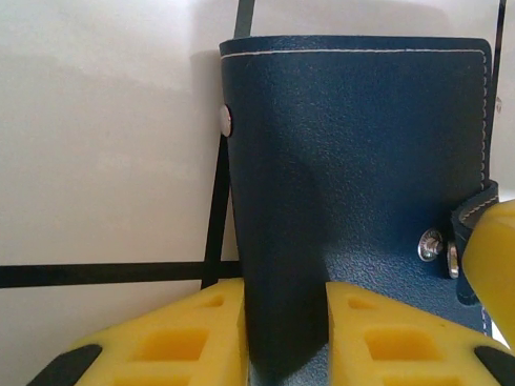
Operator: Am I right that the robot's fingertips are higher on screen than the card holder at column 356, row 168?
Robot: No.
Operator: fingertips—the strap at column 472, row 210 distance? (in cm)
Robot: Around 5.1 cm.
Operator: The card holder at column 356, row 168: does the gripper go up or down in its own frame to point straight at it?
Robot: Up.
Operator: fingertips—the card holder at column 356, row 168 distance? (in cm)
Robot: Around 3.4 cm.
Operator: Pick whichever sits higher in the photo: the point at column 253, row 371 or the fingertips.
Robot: The fingertips.
